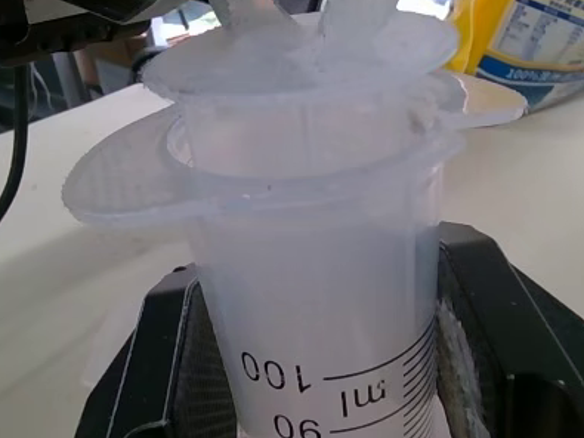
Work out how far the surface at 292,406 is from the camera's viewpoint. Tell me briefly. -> In this image, the depth of the surface at 292,406 is roughly 8.2 cm.
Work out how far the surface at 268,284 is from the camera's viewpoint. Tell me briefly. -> In this image, the depth of the surface at 268,284 is roughly 7.3 cm.
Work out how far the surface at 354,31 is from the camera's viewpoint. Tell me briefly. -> In this image, the depth of the surface at 354,31 is roughly 6.8 cm.
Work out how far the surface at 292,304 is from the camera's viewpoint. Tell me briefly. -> In this image, the depth of the surface at 292,304 is roughly 7.4 cm.
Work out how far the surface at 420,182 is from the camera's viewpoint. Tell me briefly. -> In this image, the depth of the surface at 420,182 is roughly 7.1 cm.
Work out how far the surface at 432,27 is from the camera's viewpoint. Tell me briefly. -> In this image, the depth of the surface at 432,27 is roughly 7.3 cm.
